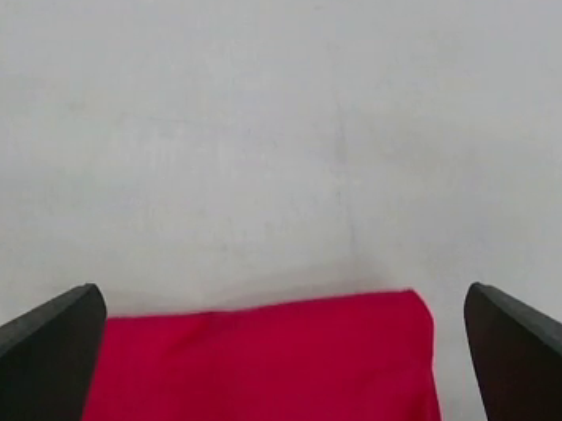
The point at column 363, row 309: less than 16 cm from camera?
nope
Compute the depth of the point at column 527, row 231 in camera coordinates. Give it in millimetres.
~495 mm
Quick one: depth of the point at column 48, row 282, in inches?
~13.5 in
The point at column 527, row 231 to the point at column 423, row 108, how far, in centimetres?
~13.0 cm
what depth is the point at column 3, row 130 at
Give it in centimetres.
~36.7 cm
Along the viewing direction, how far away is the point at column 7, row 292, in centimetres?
~33.5 cm
